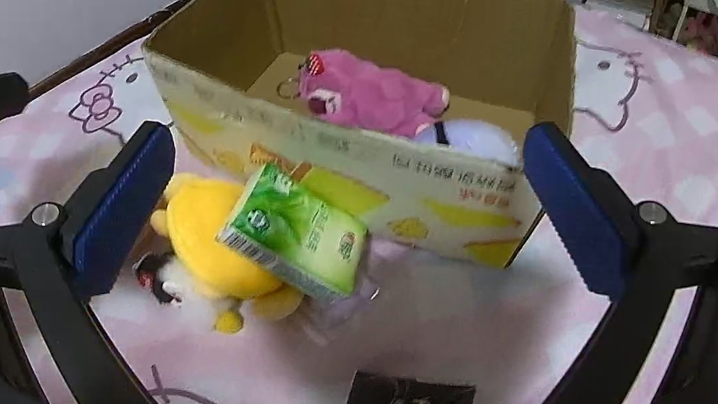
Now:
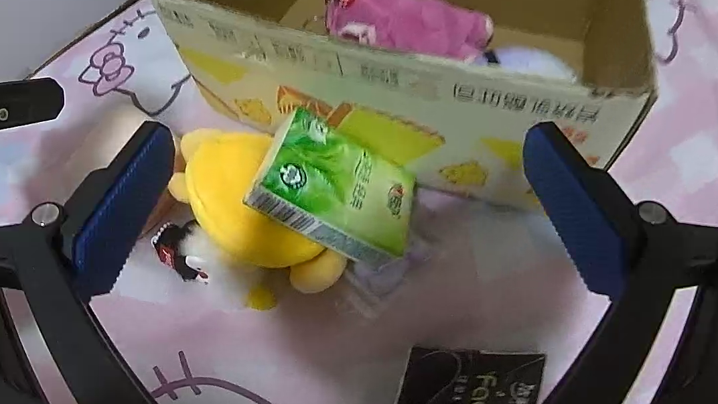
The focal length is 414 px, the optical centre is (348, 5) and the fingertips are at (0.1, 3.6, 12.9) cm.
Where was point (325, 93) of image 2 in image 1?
[289, 153]
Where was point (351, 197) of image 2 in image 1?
[307, 241]
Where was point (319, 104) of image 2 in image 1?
[285, 161]
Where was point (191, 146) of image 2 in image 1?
[172, 189]
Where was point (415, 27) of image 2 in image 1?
[375, 97]
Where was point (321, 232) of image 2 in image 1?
[281, 268]
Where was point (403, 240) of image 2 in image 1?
[351, 281]
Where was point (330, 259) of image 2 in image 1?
[288, 293]
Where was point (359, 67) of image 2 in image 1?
[317, 136]
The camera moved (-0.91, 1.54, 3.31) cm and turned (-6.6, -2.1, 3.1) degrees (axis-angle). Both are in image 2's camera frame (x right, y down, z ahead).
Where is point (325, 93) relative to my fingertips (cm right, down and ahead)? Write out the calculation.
Match in image 1: (289, 153)
Lens distortion: too large to triangulate
Estimated depth ≈ 18.3 cm
Right of the camera = (x − centre x) × depth / focal length = (325 − 348) × 18.3 / 414 = -1.0 cm
Down from the camera = (y − centre y) × depth / focal length = (93 − 5) × 18.3 / 414 = 3.9 cm
From the fingertips = (right, down, depth) − fingertips = (-1.0, 3.9, 18.3) − (0.1, 3.6, 12.9) = (-1.1, 0.3, 5.4) cm
Between the fingers? no
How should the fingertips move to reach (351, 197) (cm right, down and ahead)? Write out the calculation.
Match in image 1: (307, 241)
Lens distortion: too large to triangulate
Estimated depth ≈ 16.8 cm
Right of the camera ≈ 0.1 cm
Down from the camera ≈ 8.4 cm
From the fingertips = (right, down, depth) − fingertips = (0.1, 8.4, 16.8) − (0.1, 3.6, 12.9) = (0.0, 4.8, 3.9) cm
Between the fingers? no
